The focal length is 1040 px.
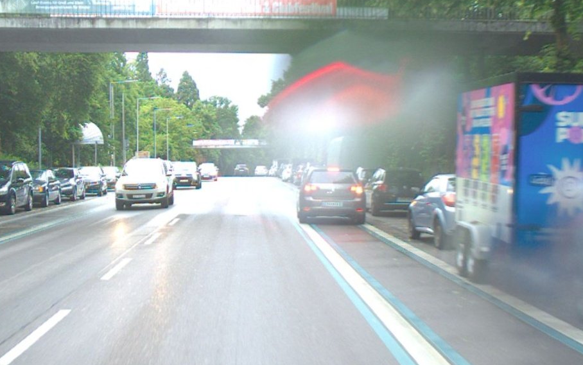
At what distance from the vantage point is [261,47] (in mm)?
30699

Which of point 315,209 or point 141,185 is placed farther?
point 141,185

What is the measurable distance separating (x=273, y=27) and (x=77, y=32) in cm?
555

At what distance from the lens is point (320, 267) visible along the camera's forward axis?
15641mm

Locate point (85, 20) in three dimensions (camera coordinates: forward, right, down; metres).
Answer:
(33.46, -6.70, -5.03)

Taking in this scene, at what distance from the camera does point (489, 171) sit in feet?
46.5

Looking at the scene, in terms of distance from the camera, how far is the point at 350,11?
33.8 meters

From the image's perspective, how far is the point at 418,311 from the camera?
36.7 ft

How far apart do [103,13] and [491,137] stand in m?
17.1

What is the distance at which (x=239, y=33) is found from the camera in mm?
29118

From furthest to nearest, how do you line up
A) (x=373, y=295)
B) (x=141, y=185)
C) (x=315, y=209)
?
(x=141, y=185)
(x=315, y=209)
(x=373, y=295)

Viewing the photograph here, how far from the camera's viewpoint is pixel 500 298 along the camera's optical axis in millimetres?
12084

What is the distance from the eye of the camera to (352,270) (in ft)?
49.9

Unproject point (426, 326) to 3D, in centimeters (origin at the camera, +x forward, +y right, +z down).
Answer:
(1003, 129, 132)

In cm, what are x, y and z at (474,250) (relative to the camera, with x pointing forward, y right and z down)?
(1408, 246, 87)

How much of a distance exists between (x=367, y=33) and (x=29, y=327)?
68.3ft

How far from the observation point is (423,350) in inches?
343

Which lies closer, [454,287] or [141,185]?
[454,287]

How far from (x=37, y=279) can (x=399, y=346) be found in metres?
6.48

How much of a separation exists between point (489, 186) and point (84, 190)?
36.8 meters

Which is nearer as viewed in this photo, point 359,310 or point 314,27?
point 359,310

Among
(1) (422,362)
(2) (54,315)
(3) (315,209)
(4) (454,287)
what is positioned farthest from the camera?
(3) (315,209)

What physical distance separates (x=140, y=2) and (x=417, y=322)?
20149mm
